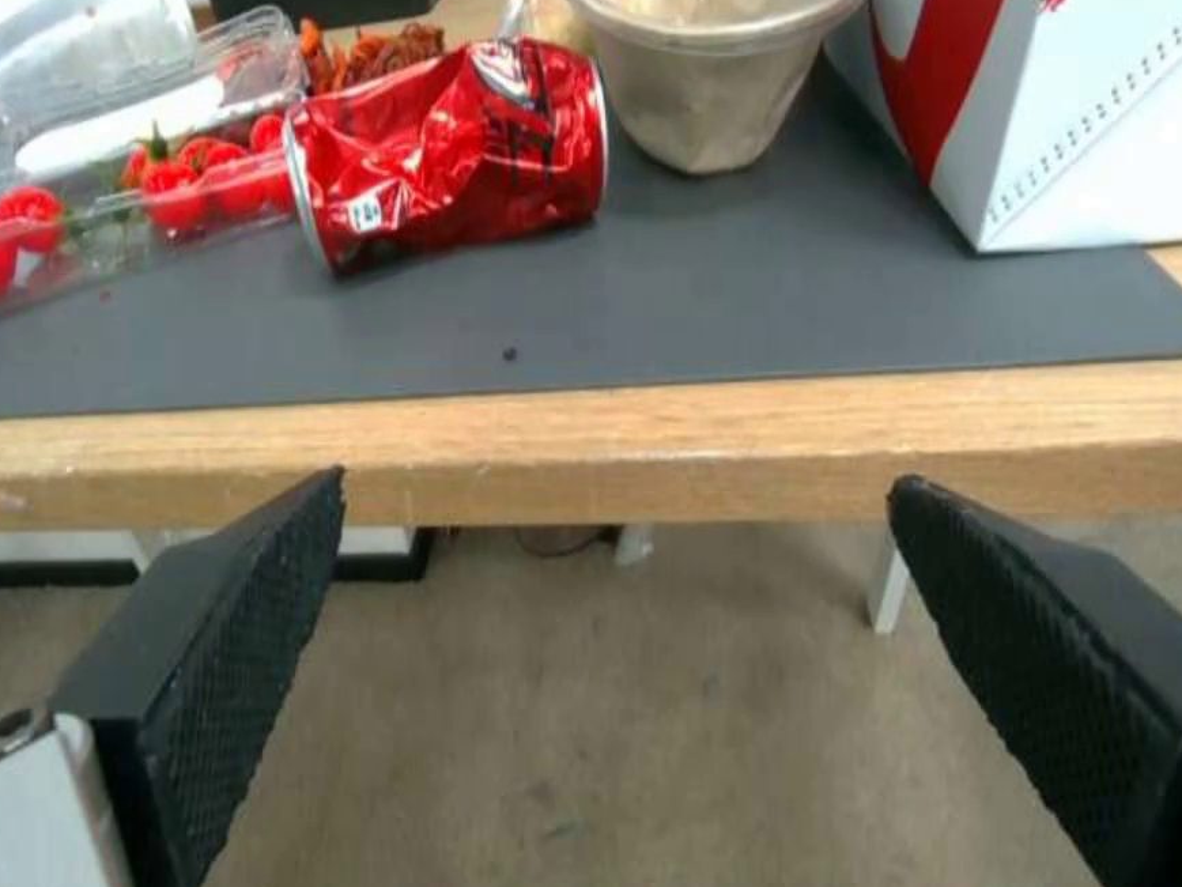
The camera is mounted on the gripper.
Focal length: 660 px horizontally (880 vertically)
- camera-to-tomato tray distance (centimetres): 34
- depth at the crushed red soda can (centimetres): 29
